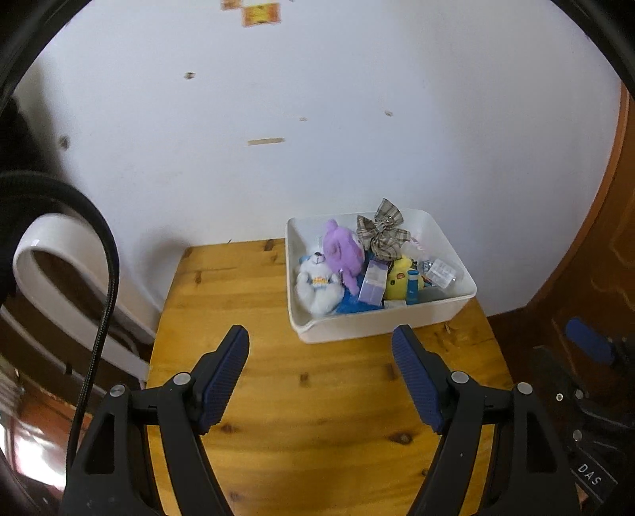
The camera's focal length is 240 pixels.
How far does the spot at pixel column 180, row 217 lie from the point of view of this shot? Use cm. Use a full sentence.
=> From the lens, the spot at pixel column 180, row 217 is about 46.8cm away.
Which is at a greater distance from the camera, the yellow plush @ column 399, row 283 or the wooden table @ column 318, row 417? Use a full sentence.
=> Out of the yellow plush @ column 399, row 283 and the wooden table @ column 318, row 417, the one further from the camera is the yellow plush.
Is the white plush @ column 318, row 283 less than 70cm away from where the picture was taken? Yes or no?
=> Yes
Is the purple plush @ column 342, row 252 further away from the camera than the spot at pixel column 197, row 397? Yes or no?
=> Yes
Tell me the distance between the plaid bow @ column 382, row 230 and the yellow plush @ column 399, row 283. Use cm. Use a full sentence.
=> Going straight from the plaid bow @ column 382, row 230 to the yellow plush @ column 399, row 283 covers 10.6cm.
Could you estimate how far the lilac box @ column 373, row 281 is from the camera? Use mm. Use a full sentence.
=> Looking through the camera, the lilac box @ column 373, row 281 is about 342mm away.
